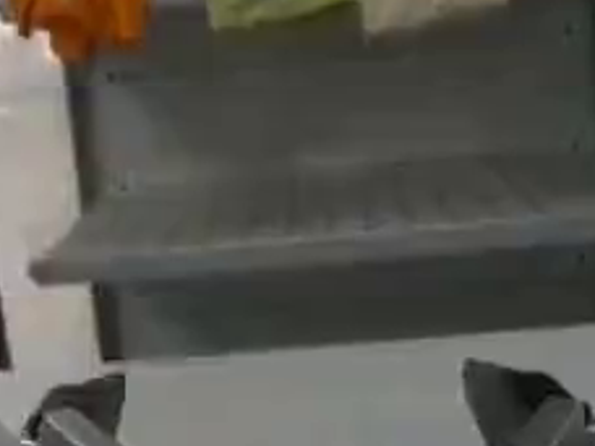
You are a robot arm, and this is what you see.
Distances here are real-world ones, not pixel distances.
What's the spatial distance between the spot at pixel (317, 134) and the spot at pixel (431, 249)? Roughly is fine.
0.4 m
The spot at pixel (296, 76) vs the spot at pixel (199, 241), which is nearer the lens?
the spot at pixel (199, 241)
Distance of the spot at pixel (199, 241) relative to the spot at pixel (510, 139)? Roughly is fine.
0.6 m
